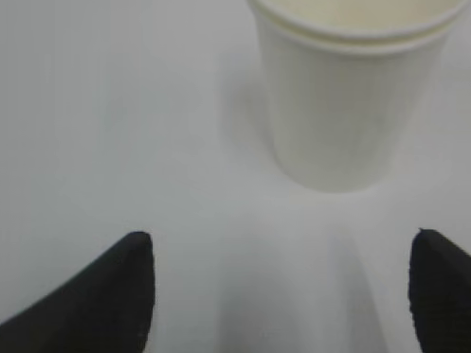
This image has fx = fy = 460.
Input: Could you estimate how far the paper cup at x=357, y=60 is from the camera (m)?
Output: 0.128 m
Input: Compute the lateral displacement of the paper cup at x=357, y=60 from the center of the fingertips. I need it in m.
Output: Right by 0.021 m
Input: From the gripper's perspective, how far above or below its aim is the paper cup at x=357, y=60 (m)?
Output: Up by 0.048 m
